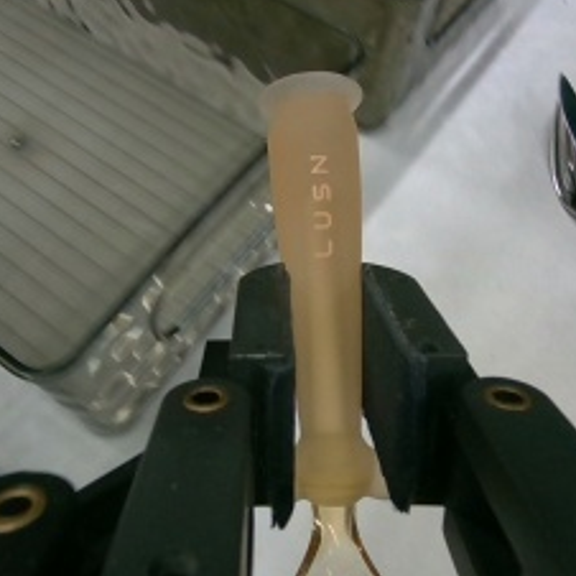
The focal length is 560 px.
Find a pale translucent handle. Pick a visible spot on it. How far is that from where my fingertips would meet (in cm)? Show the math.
Where the fingertips would meet: at (324, 309), depth ~ 11.4 cm
Pale translucent handle: at (309, 100), depth ~ 9.4 cm
Forward = object depth - fingertip depth = 9.4 - 11.4 = -2.0 cm
Right of the fingertips ~ -0.4 cm
Down from the fingertips ~ -3.7 cm
Distance = sqrt(forward**2 + right**2 + down**2) = sqrt((-2.0)**2 + (-0.4)**2 + (-3.7)**2) = 4.2 cm
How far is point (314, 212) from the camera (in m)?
0.09
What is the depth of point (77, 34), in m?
0.30
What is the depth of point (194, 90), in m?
0.28
